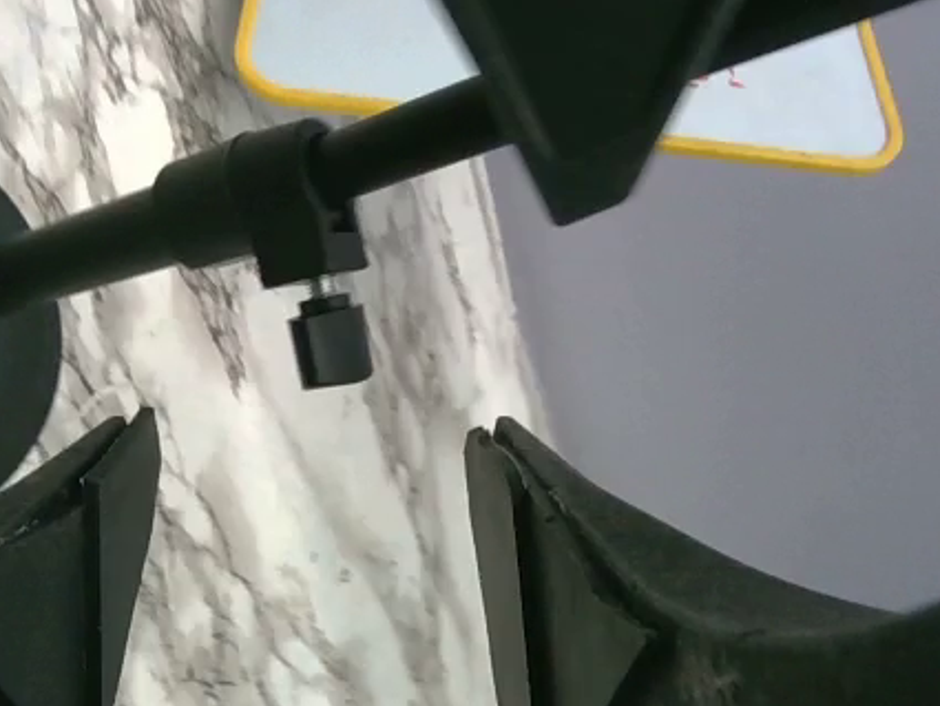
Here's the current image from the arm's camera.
Grasp planning: width of the clamp knob? Reply in plain English.
=> The estimated width of the clamp knob is 0.013 m.
